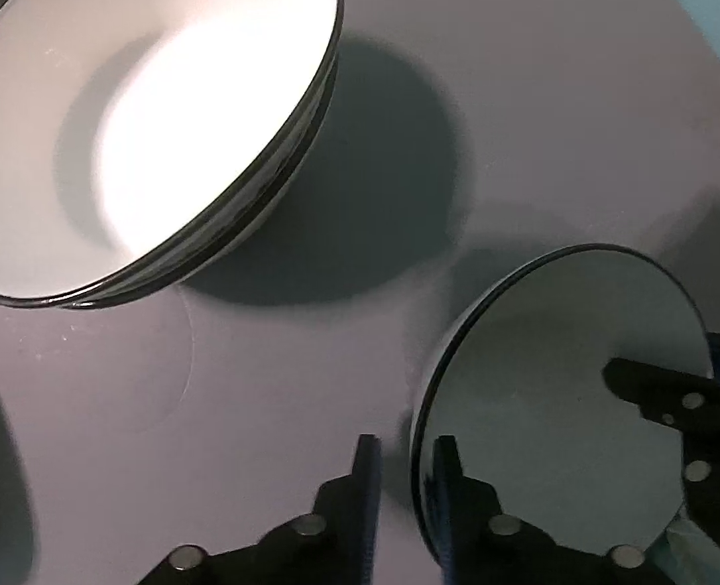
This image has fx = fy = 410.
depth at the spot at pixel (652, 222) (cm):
15.0
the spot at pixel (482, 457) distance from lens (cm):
12.8
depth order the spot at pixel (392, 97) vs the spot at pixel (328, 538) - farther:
spot at pixel (392, 97)
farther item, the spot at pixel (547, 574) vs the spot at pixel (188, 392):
spot at pixel (188, 392)
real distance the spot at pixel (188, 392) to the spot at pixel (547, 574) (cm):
11.9
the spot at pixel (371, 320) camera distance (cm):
13.4
